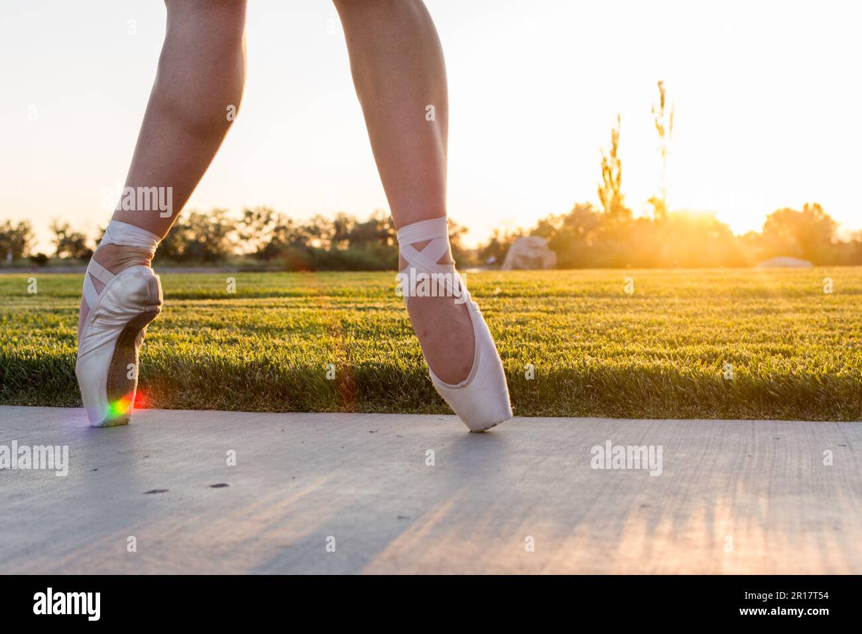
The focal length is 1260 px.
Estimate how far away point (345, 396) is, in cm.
176.5
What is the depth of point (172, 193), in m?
1.518
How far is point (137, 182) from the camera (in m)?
1.507
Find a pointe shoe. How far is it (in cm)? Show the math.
Location: (486, 365)
Edge pixels: (419, 221), (493, 425)
Size in the image = √((493 − 419)² + (425 − 221)²) = 217 px
True size ≈ 25.0 cm
Depth = focal length × true size ÷ size in the image = 1260 × 25.0 ÷ 217 = 145.2 cm
